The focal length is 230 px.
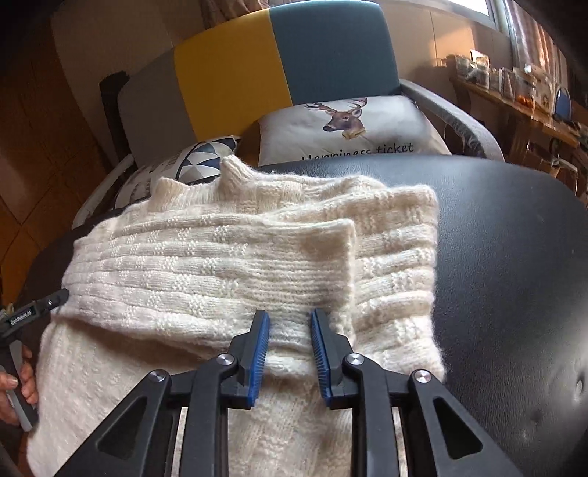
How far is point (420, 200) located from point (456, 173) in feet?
0.456

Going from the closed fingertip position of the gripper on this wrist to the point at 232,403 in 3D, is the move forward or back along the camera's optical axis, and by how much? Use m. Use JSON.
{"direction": "back", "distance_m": 0.064}

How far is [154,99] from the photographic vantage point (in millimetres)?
621

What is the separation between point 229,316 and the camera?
0.448 feet

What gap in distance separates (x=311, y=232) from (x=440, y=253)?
0.367ft

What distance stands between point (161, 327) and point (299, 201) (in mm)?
153

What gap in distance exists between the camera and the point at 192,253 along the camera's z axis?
6.94 inches

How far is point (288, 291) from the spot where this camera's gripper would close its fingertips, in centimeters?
1.8

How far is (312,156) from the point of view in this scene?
0.507 m

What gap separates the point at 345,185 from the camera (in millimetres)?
182

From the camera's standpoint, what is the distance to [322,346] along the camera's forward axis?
9.1cm

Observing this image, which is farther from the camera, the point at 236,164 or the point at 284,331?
the point at 236,164

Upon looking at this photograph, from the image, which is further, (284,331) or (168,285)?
(168,285)

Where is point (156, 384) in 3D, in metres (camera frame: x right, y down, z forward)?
(-0.047, 0.046, 0.061)

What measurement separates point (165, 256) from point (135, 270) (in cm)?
3.6

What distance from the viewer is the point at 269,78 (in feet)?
1.868

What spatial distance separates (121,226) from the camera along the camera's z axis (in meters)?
0.241

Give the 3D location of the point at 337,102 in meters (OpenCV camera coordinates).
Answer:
(0.141, -0.443, 0.532)

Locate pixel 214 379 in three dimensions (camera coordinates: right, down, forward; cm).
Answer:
(-2.6, 4.3, 6.7)

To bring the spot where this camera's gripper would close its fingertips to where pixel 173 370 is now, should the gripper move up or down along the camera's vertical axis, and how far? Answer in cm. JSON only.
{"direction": "down", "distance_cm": 5.2}

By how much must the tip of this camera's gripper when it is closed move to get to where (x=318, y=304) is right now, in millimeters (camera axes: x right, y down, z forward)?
(16, -8, 2)

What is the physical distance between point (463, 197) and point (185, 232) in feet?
0.944

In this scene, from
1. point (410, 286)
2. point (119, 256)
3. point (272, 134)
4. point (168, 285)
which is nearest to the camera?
point (410, 286)

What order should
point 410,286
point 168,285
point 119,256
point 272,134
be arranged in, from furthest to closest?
point 272,134, point 119,256, point 168,285, point 410,286

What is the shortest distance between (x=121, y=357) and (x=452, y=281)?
29.1 cm

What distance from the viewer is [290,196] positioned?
20.2 cm
